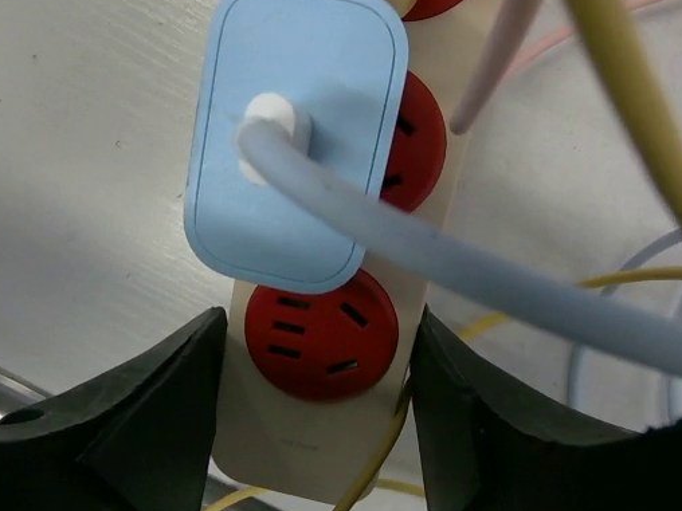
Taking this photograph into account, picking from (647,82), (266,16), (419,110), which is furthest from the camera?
(647,82)

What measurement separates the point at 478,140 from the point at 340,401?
77 mm

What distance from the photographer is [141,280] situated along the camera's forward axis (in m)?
0.16

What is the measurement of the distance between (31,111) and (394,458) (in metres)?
0.15

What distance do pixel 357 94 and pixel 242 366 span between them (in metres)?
0.08

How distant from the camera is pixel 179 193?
153mm

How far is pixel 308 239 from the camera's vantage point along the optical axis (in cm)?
8.1

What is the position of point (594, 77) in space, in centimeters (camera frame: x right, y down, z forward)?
(6.4, -4.5, 13.3)

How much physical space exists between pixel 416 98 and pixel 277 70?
45mm

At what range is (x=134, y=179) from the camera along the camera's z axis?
0.15m

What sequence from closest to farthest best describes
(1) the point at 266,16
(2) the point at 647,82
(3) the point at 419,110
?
(1) the point at 266,16 < (3) the point at 419,110 < (2) the point at 647,82

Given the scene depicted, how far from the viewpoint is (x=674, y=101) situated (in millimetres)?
134

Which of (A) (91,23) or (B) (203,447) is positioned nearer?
(B) (203,447)

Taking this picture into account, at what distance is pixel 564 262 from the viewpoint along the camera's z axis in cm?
14.7

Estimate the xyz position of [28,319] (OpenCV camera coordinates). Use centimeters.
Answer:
(-10.1, 2.1, 16.8)

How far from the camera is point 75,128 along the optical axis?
15.1cm

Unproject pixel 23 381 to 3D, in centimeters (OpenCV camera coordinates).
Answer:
(-10.6, 4.2, 17.4)

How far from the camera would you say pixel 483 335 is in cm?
15.4

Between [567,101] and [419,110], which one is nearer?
[419,110]

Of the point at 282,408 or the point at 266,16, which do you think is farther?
the point at 282,408

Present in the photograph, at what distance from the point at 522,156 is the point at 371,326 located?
6.3 centimetres

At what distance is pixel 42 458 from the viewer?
0.06m

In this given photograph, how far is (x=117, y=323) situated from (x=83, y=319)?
0.01 m
